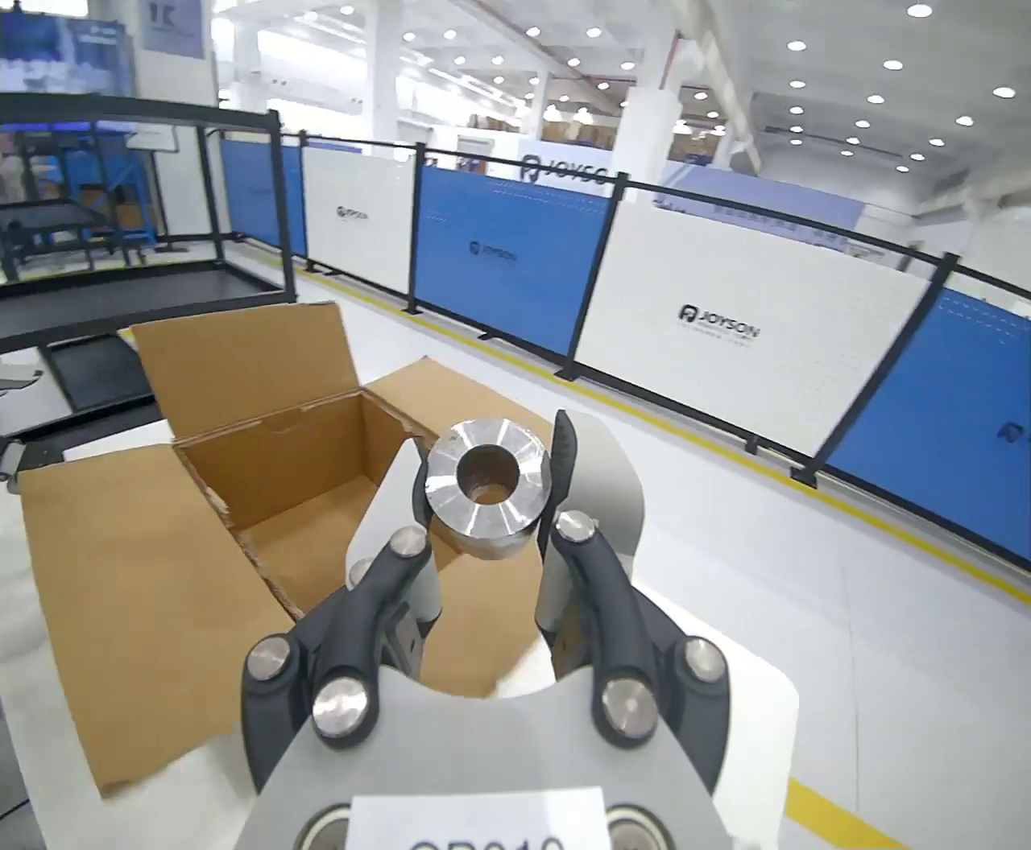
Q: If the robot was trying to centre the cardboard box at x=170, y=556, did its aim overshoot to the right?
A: yes
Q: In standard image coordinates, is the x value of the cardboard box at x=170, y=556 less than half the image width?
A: yes
